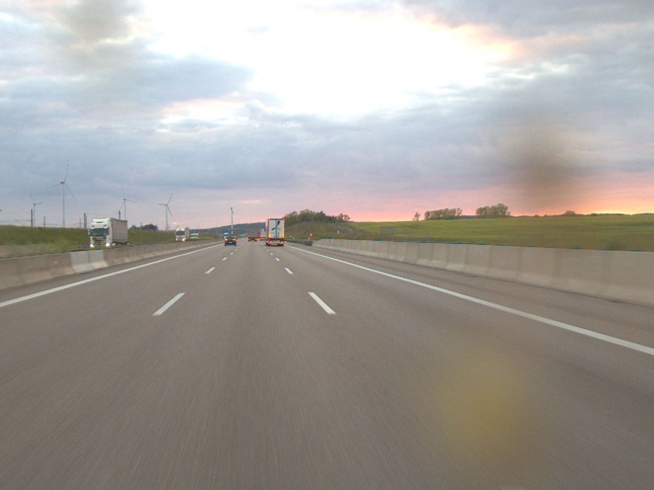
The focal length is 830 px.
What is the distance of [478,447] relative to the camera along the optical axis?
245 inches

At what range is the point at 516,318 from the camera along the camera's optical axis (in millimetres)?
16207

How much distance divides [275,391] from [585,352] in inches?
195

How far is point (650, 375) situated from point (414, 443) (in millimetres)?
4499

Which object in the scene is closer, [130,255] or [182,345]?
[182,345]

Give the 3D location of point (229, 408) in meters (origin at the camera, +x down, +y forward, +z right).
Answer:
(1.42, 7.56, -0.89)

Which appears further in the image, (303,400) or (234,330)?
(234,330)

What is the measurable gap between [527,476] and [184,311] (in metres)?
12.4

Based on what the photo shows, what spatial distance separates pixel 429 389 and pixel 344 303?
35.5 ft

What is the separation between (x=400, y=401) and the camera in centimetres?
800

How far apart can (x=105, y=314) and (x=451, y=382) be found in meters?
9.36

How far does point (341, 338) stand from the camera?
42.1 feet

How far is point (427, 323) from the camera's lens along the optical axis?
15.2 m

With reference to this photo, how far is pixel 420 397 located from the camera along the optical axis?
8239 millimetres

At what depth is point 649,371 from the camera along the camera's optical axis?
994cm

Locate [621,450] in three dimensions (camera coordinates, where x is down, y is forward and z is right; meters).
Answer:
(1.44, 6.31, 2.16)

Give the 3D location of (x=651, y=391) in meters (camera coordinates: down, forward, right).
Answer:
(1.41, 8.72, 3.28)

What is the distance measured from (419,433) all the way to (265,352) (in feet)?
15.8

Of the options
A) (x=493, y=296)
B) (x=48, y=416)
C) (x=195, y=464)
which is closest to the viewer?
(x=195, y=464)

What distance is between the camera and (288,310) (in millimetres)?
17768

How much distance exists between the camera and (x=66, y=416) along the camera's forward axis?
23.3 ft

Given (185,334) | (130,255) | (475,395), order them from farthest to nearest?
(130,255), (185,334), (475,395)

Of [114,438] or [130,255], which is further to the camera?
[130,255]
